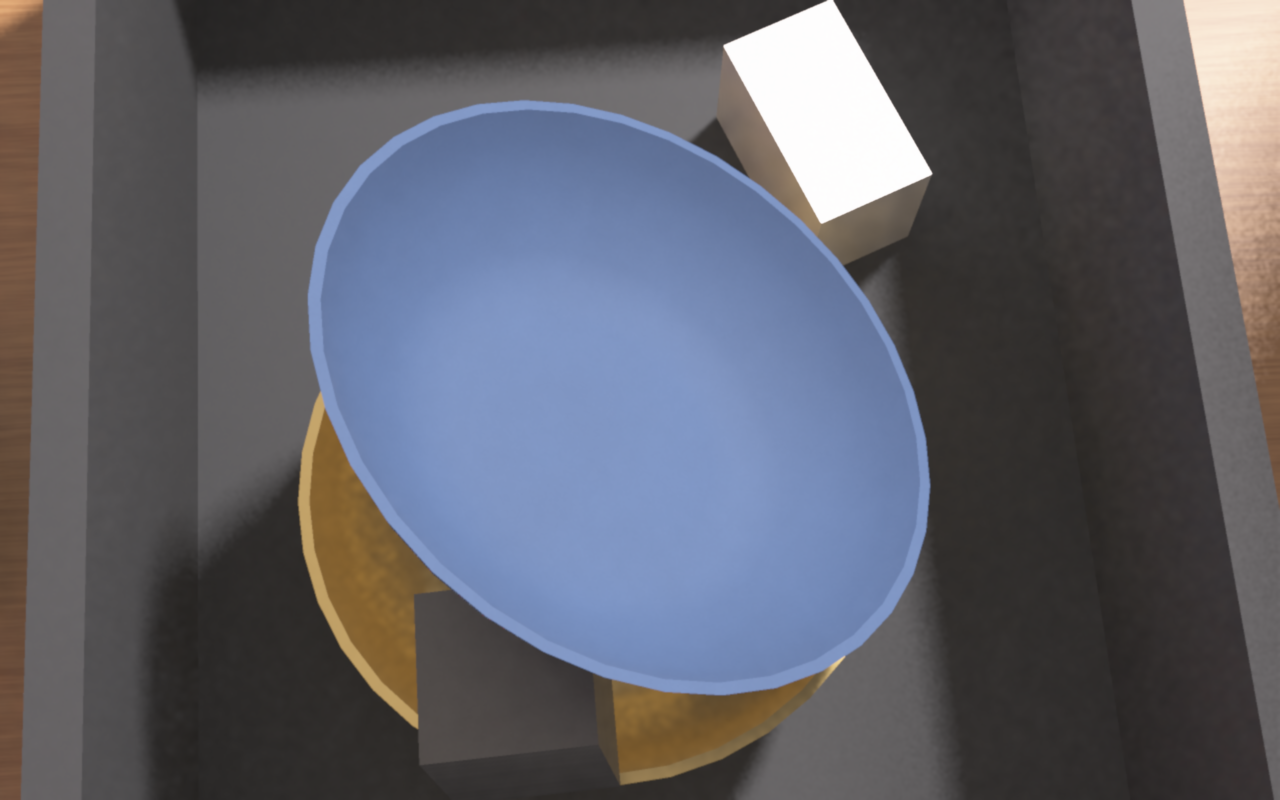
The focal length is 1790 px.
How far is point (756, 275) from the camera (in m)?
0.495
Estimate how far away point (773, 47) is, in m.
0.544
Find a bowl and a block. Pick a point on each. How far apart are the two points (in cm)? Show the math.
Bowl: pixel (618, 397), depth: about 47.2 cm
Block: pixel (821, 132), depth: about 53.6 cm
Gap across the image: about 10.0 cm
Depth gap = 53.6 - 47.2 = 6.4 cm
Distance = sqrt(gap across the image^2 + depth gap^2) = sqrt(10.0^2 + 6.4^2) = 11.9 cm
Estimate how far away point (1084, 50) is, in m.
0.518
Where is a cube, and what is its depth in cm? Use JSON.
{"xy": [505, 710], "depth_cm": 42.9}
